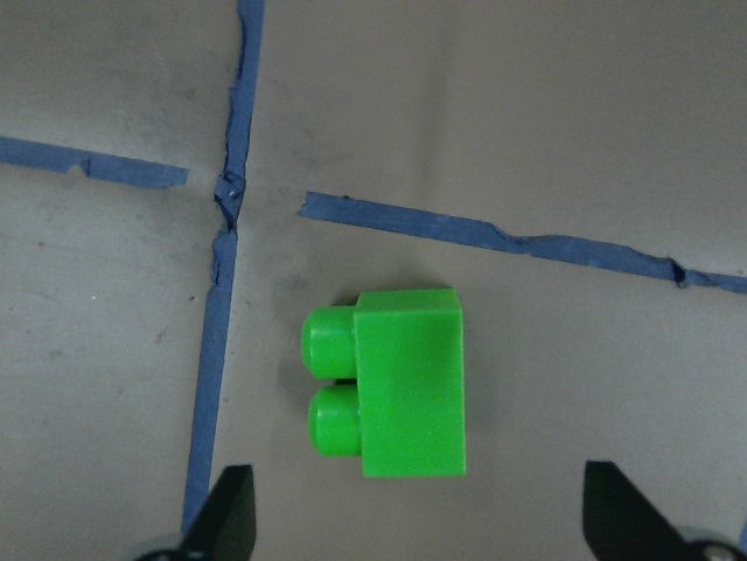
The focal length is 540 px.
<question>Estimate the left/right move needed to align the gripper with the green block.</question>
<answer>Left 5 mm.</answer>
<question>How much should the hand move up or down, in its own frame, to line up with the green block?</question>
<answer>Up 5 mm.</answer>
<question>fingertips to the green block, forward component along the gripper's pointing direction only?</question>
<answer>~33 mm.</answer>
